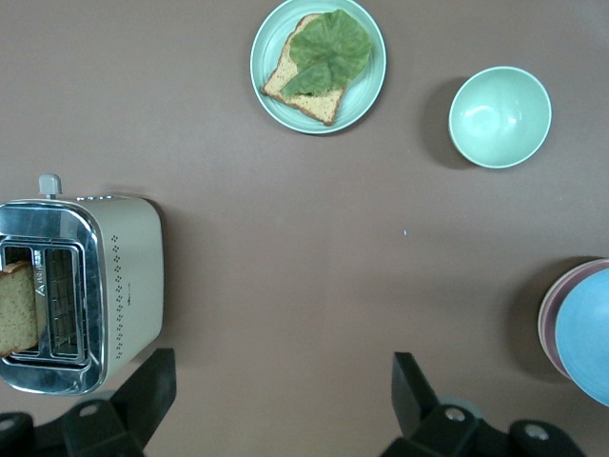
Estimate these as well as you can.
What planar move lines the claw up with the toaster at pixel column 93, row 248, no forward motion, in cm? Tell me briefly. 24.7 centimetres left and 1.9 centimetres up in the tool frame.
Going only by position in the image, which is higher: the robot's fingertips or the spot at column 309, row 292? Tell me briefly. In the image, the spot at column 309, row 292 appears higher than the robot's fingertips.
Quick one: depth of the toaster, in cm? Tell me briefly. It's roughly 44.1 centimetres from the lens.
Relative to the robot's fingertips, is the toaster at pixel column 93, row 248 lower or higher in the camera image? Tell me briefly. In the camera image, the toaster at pixel column 93, row 248 appears higher than the robot's fingertips.
